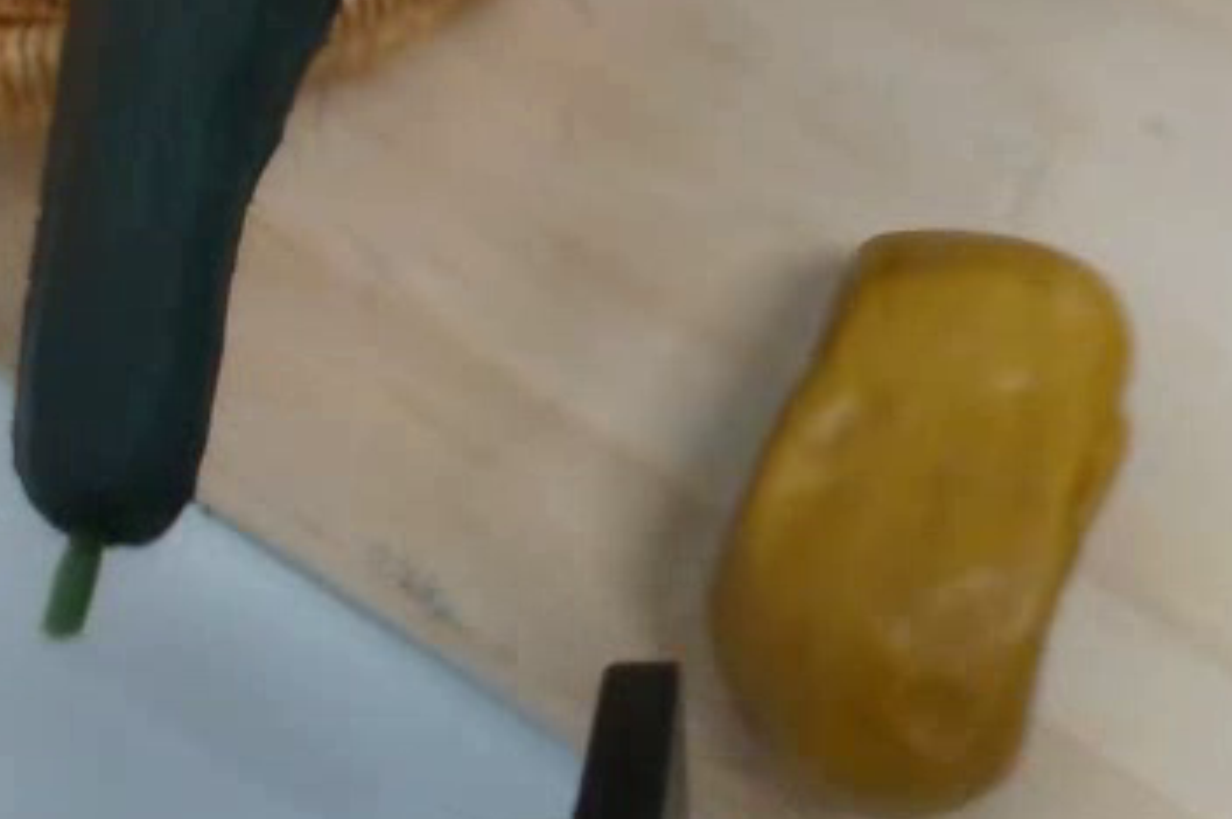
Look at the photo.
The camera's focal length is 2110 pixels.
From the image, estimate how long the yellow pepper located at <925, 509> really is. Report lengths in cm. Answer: 8.9
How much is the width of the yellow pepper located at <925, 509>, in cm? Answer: 4.9
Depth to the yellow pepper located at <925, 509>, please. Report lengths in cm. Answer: 30.8
